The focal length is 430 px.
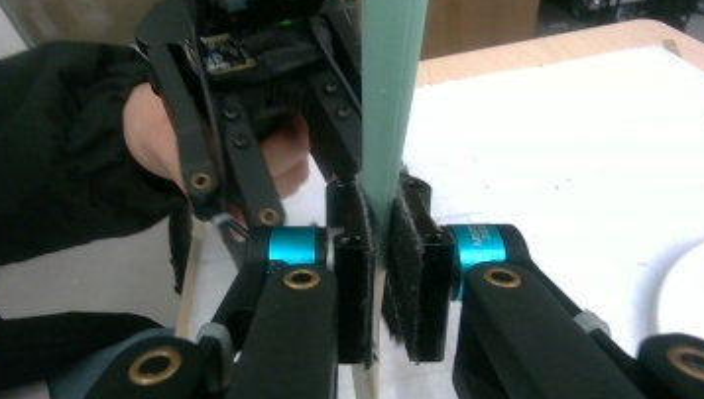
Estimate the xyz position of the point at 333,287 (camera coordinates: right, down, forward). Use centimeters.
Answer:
(-0.3, 1.4, 6.7)

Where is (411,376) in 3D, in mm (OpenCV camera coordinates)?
(35, 103, 253)

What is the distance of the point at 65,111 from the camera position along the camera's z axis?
26.0 cm

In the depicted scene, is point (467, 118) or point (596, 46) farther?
point (596, 46)

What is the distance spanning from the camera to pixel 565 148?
383 mm

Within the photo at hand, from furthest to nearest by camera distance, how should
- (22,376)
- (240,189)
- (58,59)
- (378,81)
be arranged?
(22,376)
(58,59)
(240,189)
(378,81)

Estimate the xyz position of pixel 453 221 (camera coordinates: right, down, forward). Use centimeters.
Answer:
(7.8, 1.7, 33.7)

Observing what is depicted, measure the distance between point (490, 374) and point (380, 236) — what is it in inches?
1.65

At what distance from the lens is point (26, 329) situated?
1.083 feet

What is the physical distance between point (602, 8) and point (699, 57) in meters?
1.54

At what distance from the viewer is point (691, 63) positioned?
1.597 ft

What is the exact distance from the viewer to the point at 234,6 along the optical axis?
0.452 ft

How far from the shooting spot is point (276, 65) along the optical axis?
15.4 centimetres

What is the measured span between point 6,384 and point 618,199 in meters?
0.49

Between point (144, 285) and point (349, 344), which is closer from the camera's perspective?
point (349, 344)

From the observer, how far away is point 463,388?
0.256 ft

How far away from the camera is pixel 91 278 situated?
122.9 cm

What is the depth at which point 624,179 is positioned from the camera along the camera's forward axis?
0.35m

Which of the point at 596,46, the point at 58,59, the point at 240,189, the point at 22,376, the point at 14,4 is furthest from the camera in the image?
the point at 14,4

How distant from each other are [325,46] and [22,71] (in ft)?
0.73

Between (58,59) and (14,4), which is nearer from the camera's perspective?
(58,59)

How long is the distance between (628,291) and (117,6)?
2.69m

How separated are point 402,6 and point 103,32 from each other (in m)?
2.81
